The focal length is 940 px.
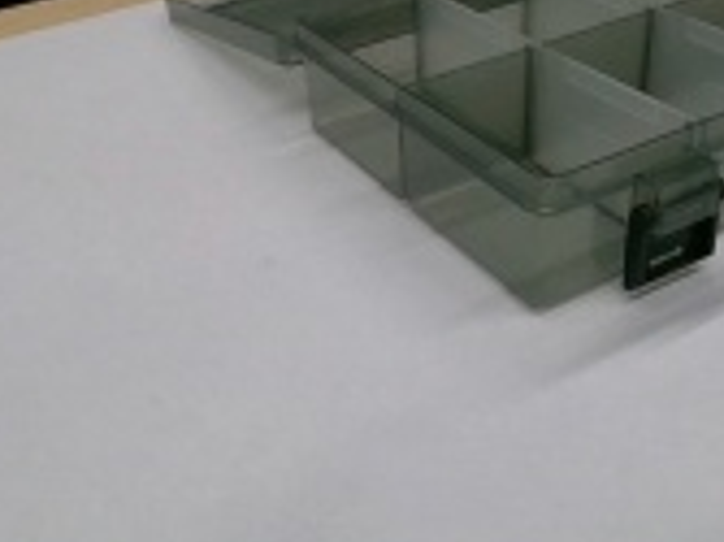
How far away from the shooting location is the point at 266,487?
0.20 m

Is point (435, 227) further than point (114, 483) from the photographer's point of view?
Yes

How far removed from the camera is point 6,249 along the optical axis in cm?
28.0

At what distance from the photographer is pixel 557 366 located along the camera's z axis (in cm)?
22.9

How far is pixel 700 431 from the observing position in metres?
0.21

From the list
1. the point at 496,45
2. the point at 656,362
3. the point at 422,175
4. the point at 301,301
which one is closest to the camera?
the point at 656,362

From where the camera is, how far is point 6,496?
20.5 centimetres

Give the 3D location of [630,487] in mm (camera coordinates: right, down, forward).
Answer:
(56, 45, 199)

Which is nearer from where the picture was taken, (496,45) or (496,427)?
(496,427)

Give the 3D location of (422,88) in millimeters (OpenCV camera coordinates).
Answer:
(17, -52, 268)

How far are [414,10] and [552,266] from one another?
0.428 ft

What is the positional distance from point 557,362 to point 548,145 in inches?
3.45

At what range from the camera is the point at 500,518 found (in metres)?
0.20

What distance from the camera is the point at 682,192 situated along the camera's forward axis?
0.24 m

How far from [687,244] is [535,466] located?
80mm

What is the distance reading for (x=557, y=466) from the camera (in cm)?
20.5

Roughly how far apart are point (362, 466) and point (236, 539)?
1.25 inches

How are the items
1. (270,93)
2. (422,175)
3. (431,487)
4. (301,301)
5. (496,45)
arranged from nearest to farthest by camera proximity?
(431,487) < (301,301) < (422,175) < (496,45) < (270,93)

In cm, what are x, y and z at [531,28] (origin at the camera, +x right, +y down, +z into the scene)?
(6.4, -9.3, 35.7)

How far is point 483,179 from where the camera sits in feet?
0.76

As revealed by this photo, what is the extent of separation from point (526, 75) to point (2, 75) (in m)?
0.22

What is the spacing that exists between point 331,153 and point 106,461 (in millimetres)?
142

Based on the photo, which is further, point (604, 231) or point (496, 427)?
point (604, 231)
